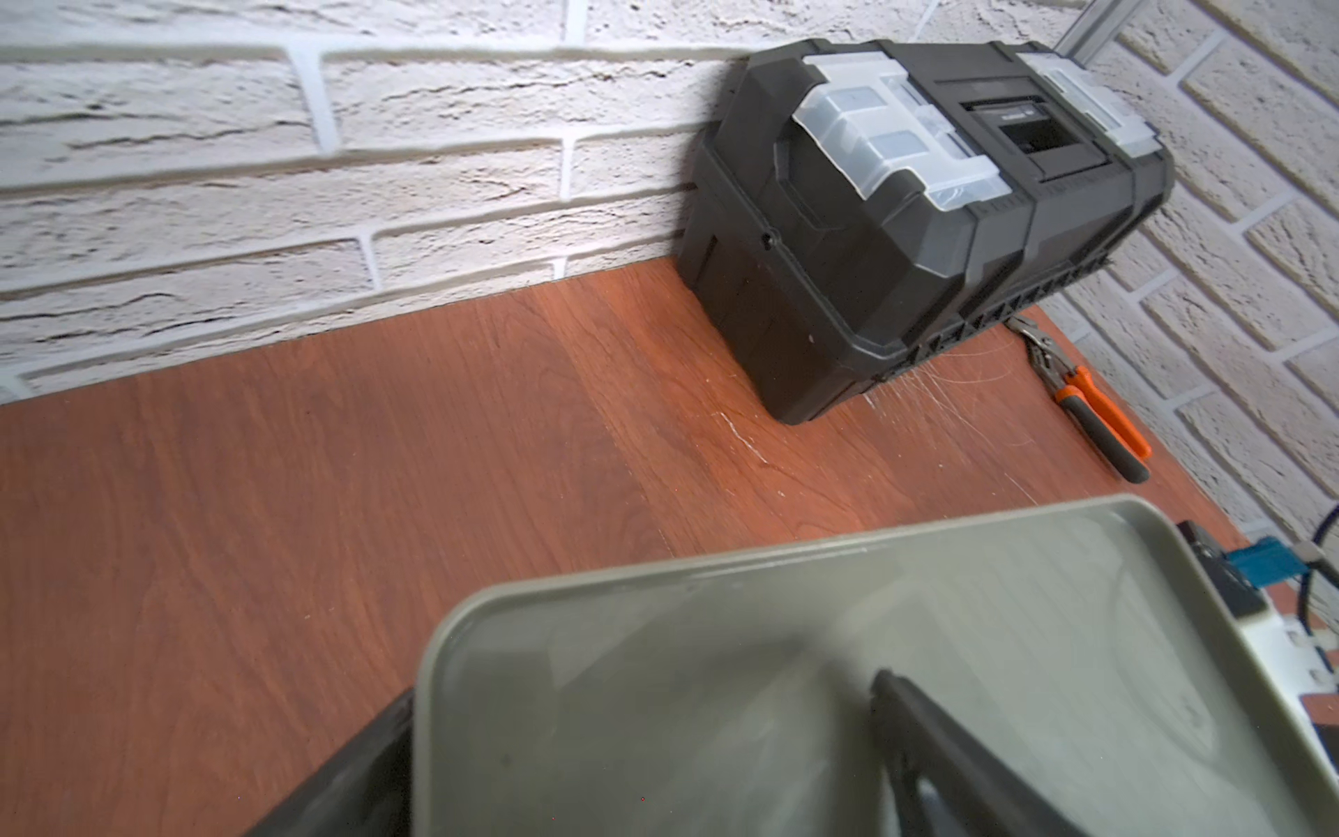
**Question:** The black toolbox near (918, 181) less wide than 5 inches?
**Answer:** Nope

